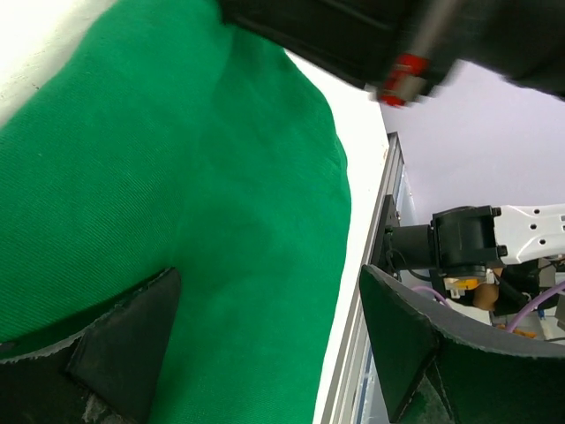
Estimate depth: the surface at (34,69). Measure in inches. Looks like 5 inches.
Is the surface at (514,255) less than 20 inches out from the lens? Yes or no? yes
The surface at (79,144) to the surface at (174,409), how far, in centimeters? Just about 11 centimeters.
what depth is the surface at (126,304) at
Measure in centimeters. That's 10 centimeters.
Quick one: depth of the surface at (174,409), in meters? It's 0.14 meters away.
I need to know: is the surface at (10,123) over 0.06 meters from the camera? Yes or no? yes
